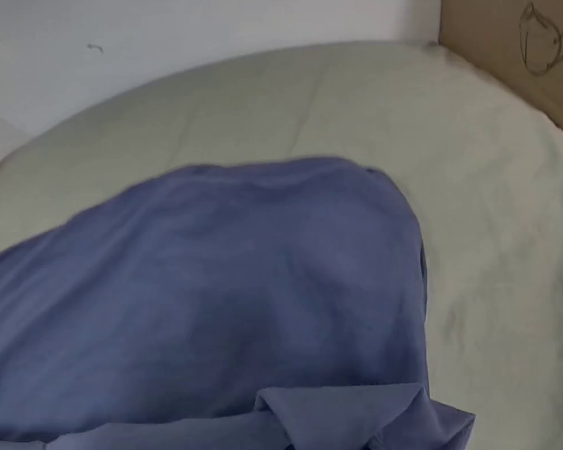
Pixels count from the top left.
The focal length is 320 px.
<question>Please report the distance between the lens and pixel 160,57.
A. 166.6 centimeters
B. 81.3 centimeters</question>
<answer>B</answer>
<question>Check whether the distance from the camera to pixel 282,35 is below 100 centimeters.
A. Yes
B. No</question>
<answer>A</answer>
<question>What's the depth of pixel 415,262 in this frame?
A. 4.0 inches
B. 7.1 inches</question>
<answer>B</answer>
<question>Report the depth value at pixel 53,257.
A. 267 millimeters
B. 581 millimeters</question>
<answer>A</answer>
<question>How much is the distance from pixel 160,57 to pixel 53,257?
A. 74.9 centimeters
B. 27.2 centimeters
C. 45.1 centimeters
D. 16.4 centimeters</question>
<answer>A</answer>
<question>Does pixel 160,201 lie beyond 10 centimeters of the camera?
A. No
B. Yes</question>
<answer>B</answer>
